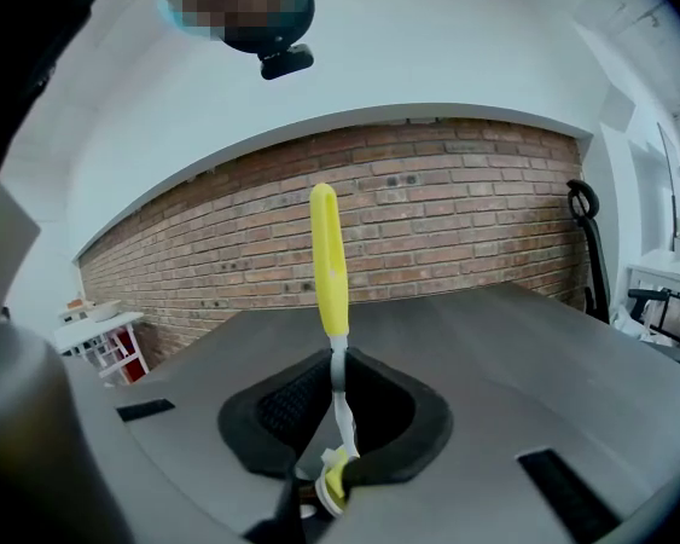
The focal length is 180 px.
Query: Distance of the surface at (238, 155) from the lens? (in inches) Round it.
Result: 24 in.
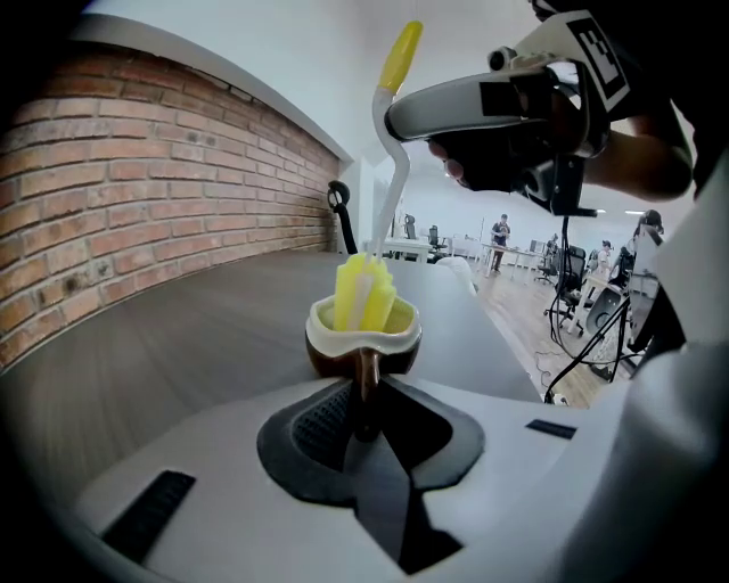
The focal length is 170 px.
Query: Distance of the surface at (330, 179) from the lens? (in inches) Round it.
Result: 46 in.
